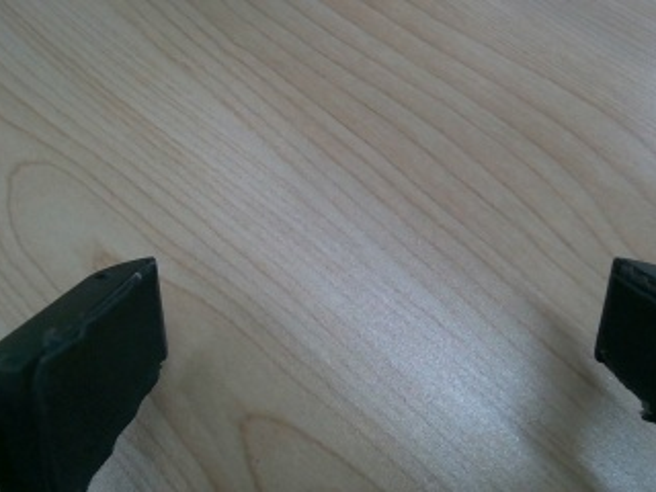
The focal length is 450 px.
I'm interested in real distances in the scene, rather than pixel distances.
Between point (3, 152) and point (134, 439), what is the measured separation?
9.5cm

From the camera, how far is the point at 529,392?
0.323ft

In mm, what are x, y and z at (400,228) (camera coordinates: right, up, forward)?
(19, 5, 118)

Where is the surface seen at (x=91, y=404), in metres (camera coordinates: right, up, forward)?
(-0.034, -0.023, 0.065)

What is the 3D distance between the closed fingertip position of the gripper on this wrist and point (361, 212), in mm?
18

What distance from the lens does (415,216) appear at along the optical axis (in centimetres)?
11.9

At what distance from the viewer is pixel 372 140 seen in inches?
5.16

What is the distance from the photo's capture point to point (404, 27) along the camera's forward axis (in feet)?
0.50

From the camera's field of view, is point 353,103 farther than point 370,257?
Yes

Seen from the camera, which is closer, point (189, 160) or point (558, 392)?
point (558, 392)

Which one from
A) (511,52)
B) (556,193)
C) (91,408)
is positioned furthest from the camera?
(511,52)

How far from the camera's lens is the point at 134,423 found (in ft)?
0.33

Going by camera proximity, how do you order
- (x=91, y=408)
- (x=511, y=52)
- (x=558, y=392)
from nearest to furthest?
(x=91, y=408), (x=558, y=392), (x=511, y=52)

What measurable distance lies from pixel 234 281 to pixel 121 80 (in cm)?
8.3

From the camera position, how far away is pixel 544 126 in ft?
0.43

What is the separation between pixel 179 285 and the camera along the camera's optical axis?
0.370ft

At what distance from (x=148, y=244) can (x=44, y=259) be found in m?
0.03

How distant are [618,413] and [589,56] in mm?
112

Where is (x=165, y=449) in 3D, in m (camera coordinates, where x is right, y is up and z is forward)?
(-0.035, -0.044, 0.096)

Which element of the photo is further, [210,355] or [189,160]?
[189,160]

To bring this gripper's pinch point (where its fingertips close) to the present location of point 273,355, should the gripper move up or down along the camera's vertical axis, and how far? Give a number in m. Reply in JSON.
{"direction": "down", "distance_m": 0.019}

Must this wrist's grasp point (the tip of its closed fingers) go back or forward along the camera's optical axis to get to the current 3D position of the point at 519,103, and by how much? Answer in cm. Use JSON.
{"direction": "forward", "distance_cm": 2.3}

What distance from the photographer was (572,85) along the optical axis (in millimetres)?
138

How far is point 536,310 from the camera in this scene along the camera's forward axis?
107 mm

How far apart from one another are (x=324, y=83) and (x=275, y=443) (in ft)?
0.35

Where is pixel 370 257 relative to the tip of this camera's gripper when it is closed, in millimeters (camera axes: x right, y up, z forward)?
(-1, 4, 2)

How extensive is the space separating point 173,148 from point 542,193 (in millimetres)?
106
